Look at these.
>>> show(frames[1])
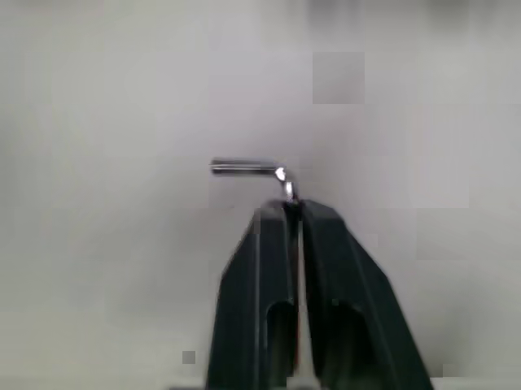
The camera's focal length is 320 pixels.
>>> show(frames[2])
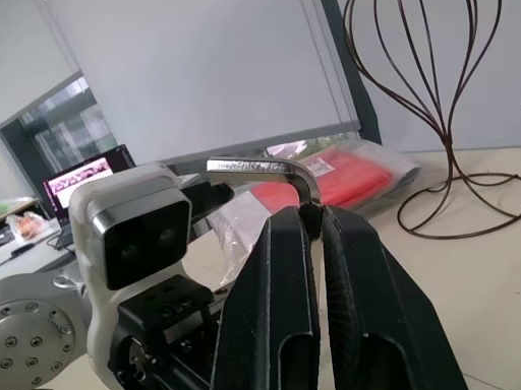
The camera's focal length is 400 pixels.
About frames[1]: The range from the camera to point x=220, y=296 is 2.5 inches.
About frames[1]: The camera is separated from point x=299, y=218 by 3.6 inches.
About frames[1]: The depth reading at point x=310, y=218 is 3.1 inches.
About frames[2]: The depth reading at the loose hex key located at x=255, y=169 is 5.1 inches.
